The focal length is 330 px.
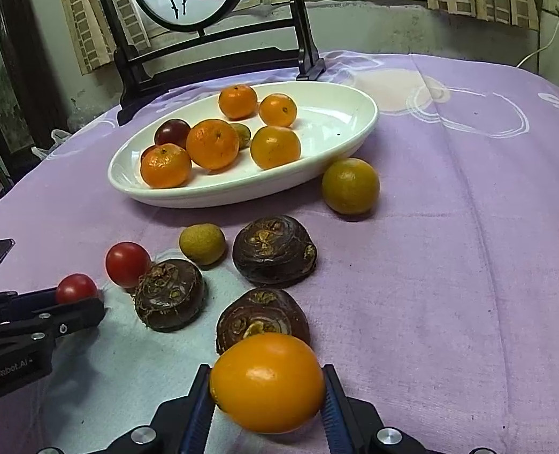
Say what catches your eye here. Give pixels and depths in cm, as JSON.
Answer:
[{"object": "orange kumquat", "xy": [268, 381], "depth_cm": 9.2}]

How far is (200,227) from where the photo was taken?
0.643ft

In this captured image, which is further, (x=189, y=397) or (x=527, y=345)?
(x=527, y=345)

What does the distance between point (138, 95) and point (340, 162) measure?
0.537 metres

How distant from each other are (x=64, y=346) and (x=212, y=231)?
12.2cm

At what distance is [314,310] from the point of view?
160mm

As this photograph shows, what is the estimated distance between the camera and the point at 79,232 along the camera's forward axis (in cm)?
27.0

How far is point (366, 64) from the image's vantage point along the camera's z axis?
50.2cm

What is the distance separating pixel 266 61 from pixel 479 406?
53.3 centimetres

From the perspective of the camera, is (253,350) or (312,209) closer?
(253,350)

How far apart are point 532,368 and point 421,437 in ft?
0.214

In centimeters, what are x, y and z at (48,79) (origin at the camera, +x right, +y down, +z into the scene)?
(-112.5, -81.7, 124.7)

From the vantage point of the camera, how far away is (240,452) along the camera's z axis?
0.359 ft

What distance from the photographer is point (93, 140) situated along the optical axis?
496 mm

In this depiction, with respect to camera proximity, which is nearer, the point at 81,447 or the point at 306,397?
the point at 306,397

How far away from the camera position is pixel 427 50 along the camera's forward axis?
0.908m

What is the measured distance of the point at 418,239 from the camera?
0.187 meters

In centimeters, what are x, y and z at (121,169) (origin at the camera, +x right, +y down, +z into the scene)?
(-14.9, -6.1, 29.0)
